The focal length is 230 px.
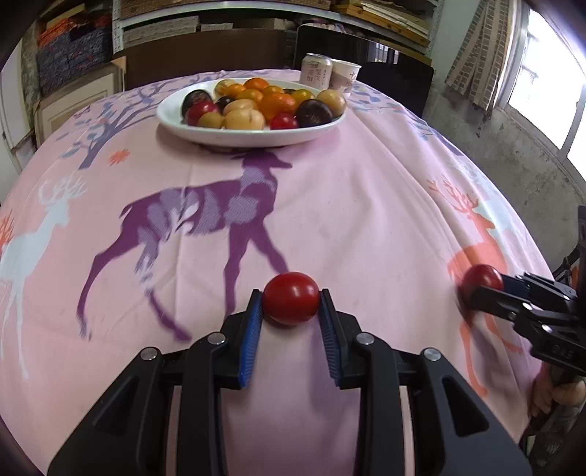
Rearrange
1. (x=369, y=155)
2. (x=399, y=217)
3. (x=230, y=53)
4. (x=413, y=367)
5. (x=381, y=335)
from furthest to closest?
(x=230, y=53) > (x=369, y=155) > (x=399, y=217) > (x=381, y=335) > (x=413, y=367)

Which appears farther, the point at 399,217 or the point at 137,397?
the point at 399,217

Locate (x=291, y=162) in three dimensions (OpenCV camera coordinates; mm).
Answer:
(2, -80, 219)

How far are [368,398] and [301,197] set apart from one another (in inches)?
6.35

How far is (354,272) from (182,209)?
139 mm

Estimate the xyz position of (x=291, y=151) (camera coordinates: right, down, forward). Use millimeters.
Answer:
(2, -98, 233)

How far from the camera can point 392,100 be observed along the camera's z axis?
0.44 metres

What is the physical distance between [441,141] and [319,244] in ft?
1.29

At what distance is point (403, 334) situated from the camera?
0.411 ft

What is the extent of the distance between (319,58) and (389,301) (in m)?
0.46

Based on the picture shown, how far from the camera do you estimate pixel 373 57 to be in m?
1.86

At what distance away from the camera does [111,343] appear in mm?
95

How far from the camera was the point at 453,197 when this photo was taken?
231mm

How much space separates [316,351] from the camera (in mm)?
116

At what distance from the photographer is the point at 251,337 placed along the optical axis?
0.09 meters

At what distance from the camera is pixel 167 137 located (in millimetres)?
229

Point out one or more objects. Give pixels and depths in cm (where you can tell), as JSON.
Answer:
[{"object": "small glossy red round fruit", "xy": [291, 297], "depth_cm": 10.8}, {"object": "dark red fruit", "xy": [482, 281]}, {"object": "pale drink can", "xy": [316, 71], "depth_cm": 36.4}, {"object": "pink deer-print tablecloth", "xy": [348, 205], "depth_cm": 19.2}, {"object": "paper cup", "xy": [344, 75], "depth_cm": 38.3}, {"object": "white oval plate", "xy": [253, 136], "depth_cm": 18.6}]

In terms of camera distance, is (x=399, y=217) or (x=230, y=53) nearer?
(x=399, y=217)
